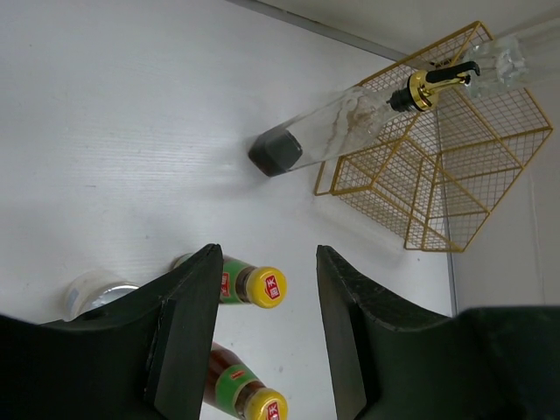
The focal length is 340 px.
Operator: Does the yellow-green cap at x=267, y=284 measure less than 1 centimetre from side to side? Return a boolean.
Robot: false
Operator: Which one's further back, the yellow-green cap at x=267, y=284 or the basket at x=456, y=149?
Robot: Seen from the camera, of the yellow-green cap at x=267, y=284 and the basket at x=456, y=149 the further one is the basket.
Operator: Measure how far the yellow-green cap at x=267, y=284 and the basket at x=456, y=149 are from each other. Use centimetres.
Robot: The distance from the yellow-green cap at x=267, y=284 to the basket at x=456, y=149 is 59.5 centimetres.
